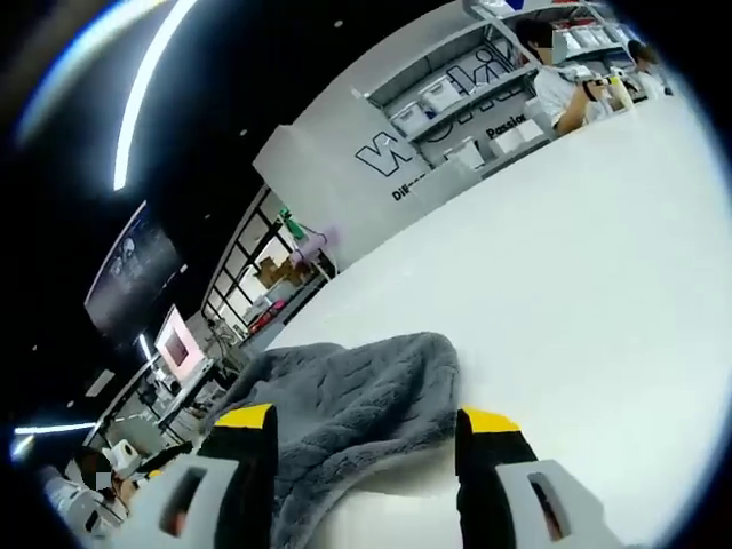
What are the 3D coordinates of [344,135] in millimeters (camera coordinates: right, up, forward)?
(-266, 1828, 2320)

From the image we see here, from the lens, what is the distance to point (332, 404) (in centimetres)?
19.0

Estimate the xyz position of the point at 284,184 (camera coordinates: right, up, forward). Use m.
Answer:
(-1.080, 1.426, 2.752)

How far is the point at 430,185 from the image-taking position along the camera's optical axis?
4.302 ft

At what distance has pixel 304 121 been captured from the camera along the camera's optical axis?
2.343 m

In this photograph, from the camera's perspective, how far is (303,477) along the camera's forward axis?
4.57 inches

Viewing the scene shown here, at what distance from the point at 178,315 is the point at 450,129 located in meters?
2.643

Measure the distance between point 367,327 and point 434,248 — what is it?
0.754 ft

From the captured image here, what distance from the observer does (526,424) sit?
0.314 feet

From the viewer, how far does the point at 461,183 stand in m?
1.276

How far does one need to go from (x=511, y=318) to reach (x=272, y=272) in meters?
3.127

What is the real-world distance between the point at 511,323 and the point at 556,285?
0.175 ft

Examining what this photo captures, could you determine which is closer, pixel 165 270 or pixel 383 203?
pixel 165 270

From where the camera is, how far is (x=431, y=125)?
1.516 metres

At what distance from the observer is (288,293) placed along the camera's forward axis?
2887 millimetres

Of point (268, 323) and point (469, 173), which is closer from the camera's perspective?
point (469, 173)

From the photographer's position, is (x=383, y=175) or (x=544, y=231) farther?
(x=383, y=175)

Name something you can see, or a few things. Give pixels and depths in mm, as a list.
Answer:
- towel [344, 395]: 189 mm
